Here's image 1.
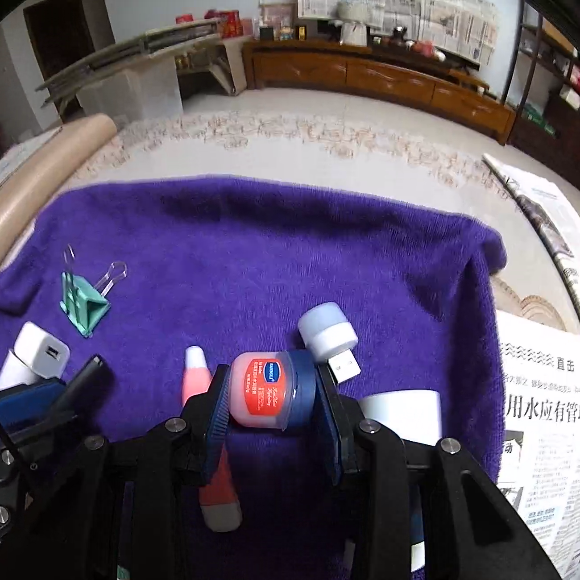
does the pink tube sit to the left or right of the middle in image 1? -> Left
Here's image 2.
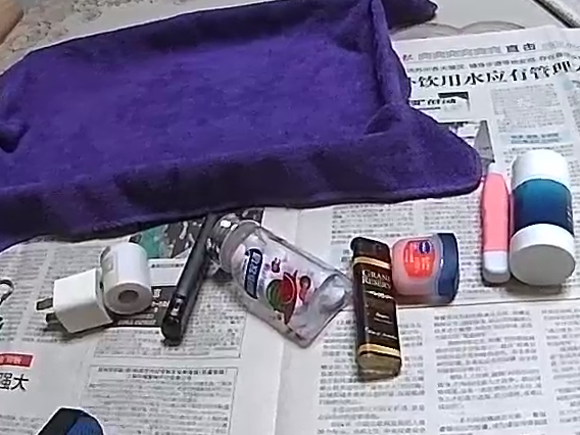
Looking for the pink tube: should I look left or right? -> Right
